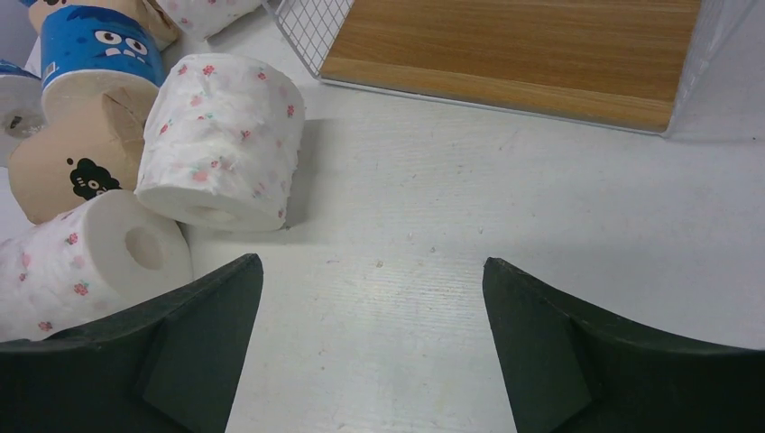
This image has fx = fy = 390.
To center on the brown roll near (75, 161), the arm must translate left.
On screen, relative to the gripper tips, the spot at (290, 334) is lower.
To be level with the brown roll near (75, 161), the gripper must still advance 16 cm.
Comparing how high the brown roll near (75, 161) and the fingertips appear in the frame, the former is higher.
